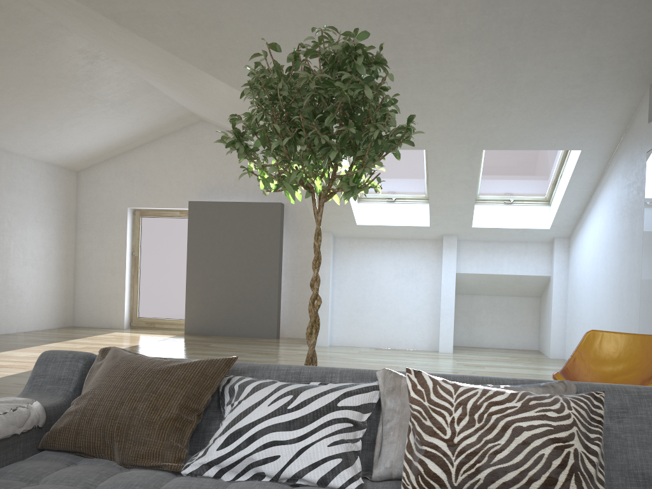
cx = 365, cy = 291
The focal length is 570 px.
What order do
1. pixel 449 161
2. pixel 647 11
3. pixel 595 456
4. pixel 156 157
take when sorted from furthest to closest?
pixel 156 157 > pixel 449 161 > pixel 647 11 > pixel 595 456

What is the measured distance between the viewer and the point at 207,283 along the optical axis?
9.46 meters

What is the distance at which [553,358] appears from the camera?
801 cm

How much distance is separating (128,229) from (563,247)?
288 inches

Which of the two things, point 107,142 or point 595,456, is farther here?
point 107,142

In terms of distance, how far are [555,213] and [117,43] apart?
18.1 feet

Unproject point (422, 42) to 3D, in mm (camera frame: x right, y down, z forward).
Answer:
(491, -2133, 4840)

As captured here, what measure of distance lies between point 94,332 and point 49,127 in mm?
3235

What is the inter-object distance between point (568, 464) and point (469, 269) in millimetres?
7029

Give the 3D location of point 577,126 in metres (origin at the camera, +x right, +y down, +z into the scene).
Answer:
(2.14, -1.66, 5.70)

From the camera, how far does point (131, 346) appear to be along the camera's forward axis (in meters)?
7.64

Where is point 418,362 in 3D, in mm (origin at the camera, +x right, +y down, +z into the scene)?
(673, 896, 7107)

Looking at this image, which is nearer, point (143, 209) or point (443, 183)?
point (443, 183)

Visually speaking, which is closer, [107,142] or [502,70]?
[502,70]

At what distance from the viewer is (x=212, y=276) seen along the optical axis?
9.45 m

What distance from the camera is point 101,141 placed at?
30.3 feet

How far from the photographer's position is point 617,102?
5320mm

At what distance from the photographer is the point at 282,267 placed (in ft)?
31.5

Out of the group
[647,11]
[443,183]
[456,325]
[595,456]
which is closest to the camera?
[595,456]

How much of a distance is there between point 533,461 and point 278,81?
5.46ft

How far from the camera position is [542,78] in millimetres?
5118

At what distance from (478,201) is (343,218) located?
1908 mm

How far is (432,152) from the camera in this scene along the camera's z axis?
6330 mm
